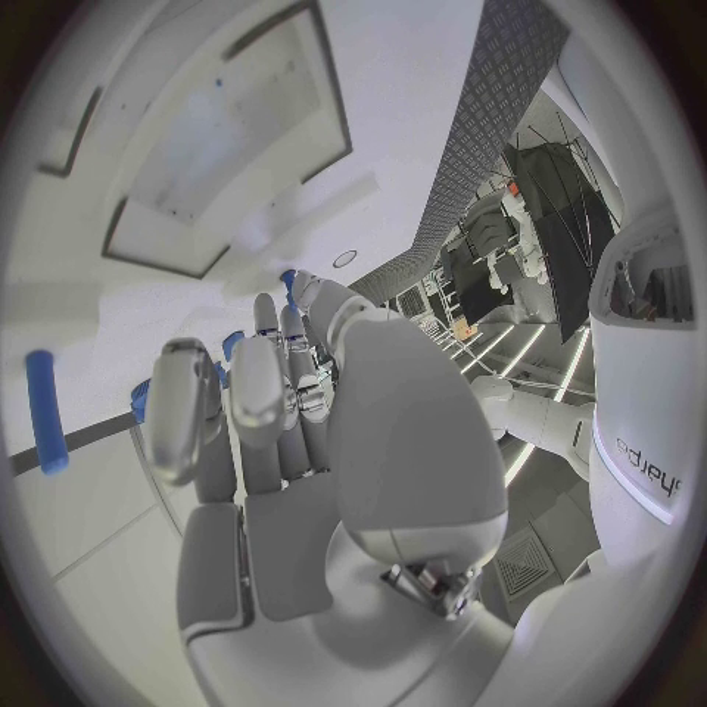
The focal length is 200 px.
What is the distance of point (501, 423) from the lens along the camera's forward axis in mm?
365

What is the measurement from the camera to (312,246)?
0.386 ft

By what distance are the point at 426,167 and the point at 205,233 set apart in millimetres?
124

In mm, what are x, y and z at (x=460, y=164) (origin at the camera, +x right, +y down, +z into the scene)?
(84, -113, 108)

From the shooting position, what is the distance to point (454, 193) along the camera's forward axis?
0.149 meters

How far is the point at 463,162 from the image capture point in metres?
0.109

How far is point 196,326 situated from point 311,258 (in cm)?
9.2

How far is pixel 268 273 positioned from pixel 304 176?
0.073 metres

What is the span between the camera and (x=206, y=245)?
53 millimetres

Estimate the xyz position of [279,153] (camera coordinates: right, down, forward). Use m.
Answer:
(-0.020, -0.046, 0.044)

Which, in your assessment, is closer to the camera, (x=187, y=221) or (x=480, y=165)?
(x=187, y=221)

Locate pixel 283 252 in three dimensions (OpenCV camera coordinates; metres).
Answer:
(-0.037, -0.047, 0.106)

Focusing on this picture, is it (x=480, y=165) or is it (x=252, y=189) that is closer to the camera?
(x=252, y=189)

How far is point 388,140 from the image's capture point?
0.069 metres

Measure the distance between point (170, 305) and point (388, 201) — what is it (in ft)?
0.467

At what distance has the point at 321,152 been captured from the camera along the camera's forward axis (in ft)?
0.162

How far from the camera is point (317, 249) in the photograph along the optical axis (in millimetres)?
124

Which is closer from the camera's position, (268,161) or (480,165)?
(268,161)

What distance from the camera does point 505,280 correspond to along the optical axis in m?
1.516

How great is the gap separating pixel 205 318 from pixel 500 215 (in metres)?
1.736
